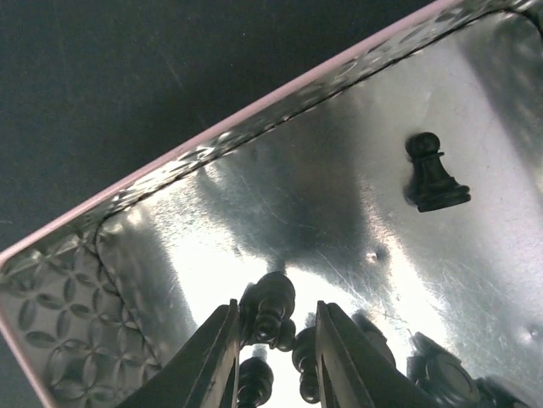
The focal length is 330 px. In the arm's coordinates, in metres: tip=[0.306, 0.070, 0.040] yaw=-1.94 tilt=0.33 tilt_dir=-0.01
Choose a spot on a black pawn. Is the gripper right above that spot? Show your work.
Black pawn: pixel (436, 190)
Going straight down, the gripper lands at: (284, 290)
Gap right in the image: about 0.047 m
Gap up in the image: about 0.036 m
Image right, in the arm's axes = (cos(yaw), sin(yaw)) = (cos(-1.94), sin(-1.94)) = (-0.361, -0.933)
Image up, in the arm's axes = (-sin(yaw), cos(yaw)) = (0.933, -0.361)
Move = gap right * image right + gap up * image up = 0.047 * (-0.361, -0.933) + 0.036 * (0.933, -0.361) = (0.017, -0.057) m
Goal = tip + move = (0.306, 0.070) + (0.017, -0.057) = (0.323, 0.013) m
Length of the move = sqrt(0.017^2 + (-0.057)^2) = 0.059 m
Lined up (within 0.02 m)? 0.059 >= 0.02, so no
